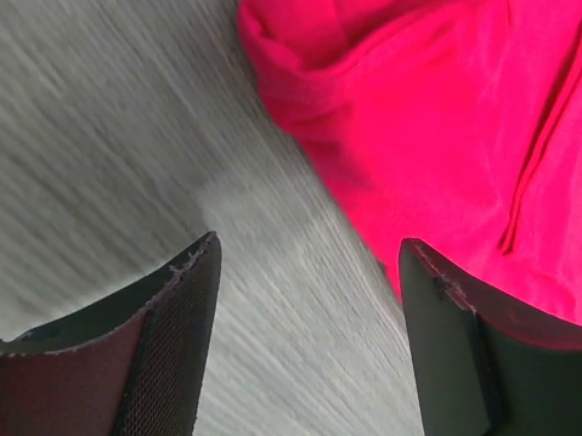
Query: left or right of the jaws: the red cloth near x=495, y=96
Result: right
Query: Would the red cloth near x=495, y=96 remain out ahead of the end effector after it moves 0.2 metres forward? Reply YES or NO.
Result: NO
